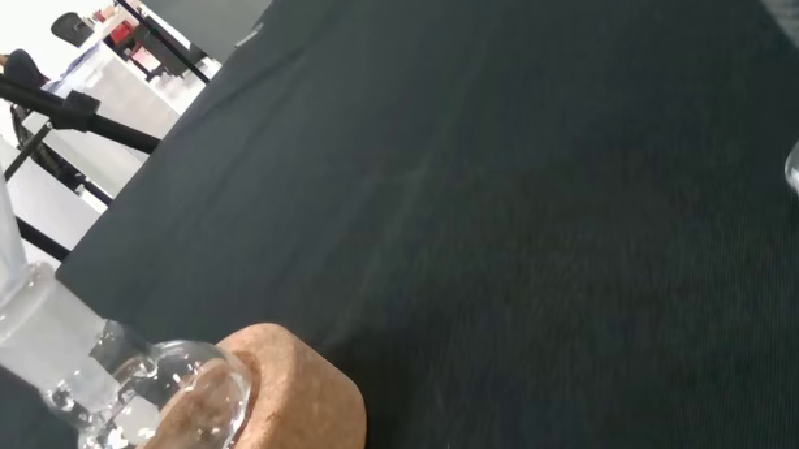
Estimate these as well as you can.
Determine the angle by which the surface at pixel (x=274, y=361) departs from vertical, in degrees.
85
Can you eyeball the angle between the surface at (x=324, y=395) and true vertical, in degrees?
0
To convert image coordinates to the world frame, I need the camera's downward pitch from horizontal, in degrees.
24
